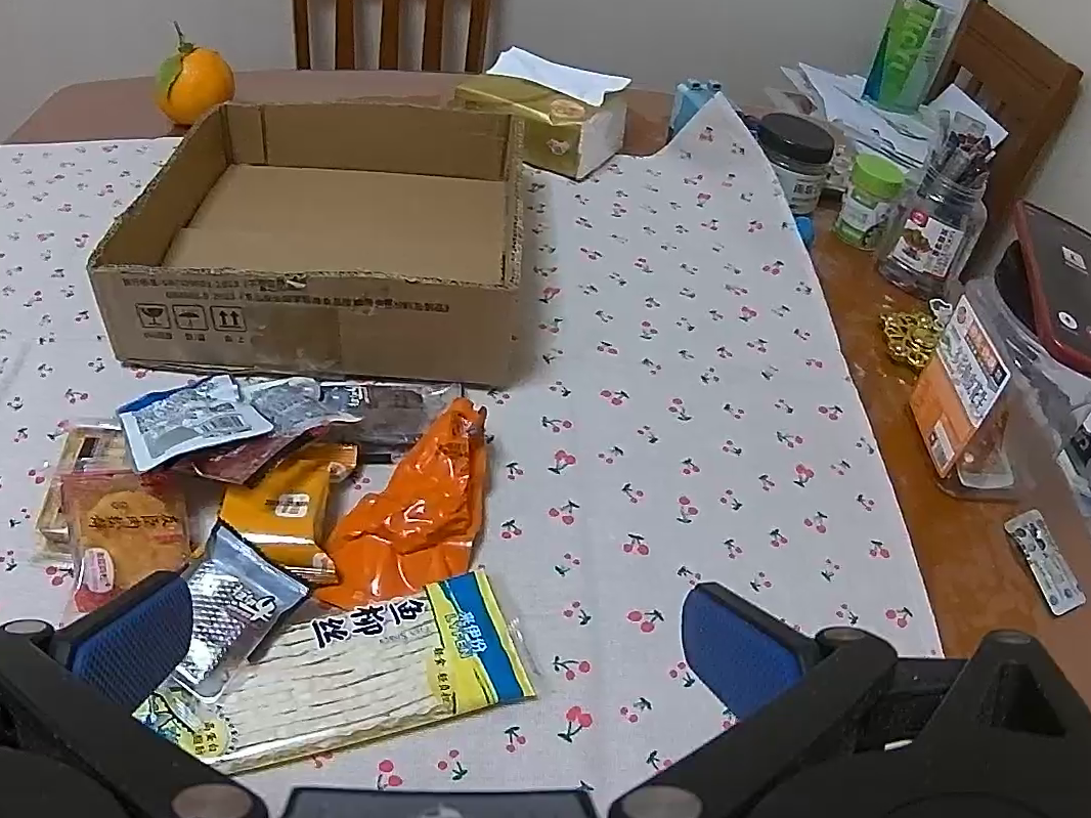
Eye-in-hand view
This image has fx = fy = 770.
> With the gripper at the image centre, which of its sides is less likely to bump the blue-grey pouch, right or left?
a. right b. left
a
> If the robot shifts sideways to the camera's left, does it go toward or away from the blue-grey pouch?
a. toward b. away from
a
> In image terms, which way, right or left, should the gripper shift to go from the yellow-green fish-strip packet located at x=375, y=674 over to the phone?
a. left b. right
b
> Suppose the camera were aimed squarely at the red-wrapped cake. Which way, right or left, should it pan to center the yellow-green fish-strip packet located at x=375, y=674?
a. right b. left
a
